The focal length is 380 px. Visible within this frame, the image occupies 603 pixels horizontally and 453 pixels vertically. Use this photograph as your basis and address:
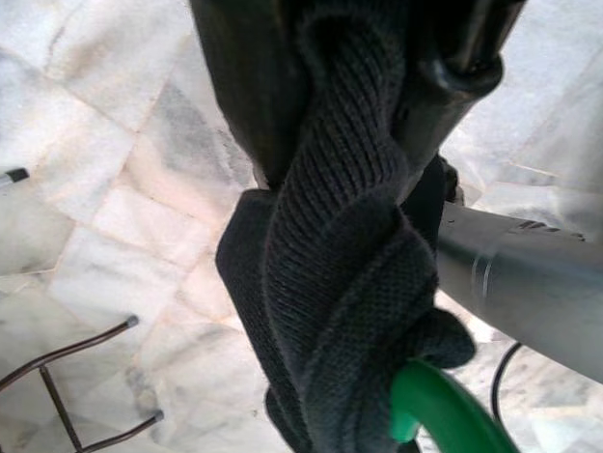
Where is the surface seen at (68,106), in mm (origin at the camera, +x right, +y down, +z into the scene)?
(-449, -231, 734)

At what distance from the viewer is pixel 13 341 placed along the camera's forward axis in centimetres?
100.2

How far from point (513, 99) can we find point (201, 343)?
3.099ft

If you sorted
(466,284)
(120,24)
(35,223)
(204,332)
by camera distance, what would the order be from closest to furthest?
(466,284) < (120,24) < (35,223) < (204,332)

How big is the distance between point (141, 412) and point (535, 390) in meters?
1.238

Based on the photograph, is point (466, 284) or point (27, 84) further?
point (27, 84)

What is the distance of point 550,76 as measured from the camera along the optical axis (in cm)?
74.6

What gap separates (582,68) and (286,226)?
0.923 m

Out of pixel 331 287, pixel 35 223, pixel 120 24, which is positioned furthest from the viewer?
pixel 35 223

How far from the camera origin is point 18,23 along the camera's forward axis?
0.666 meters

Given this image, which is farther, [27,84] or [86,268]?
[86,268]

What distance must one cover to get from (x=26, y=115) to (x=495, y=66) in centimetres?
89.4

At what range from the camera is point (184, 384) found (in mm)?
1116

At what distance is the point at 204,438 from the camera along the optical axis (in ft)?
4.086

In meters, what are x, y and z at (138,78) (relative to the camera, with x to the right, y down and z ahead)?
(-0.306, -0.277, 0.717)

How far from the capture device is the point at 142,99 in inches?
28.88

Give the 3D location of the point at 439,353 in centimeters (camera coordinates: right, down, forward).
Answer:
(2.6, 2.4, 7.1)

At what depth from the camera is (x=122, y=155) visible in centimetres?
78.2

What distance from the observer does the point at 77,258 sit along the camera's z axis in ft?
2.930

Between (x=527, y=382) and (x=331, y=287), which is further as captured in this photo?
(x=527, y=382)

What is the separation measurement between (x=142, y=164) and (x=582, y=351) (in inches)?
30.94

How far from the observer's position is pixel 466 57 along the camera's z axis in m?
0.075

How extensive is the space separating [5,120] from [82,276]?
0.377 meters
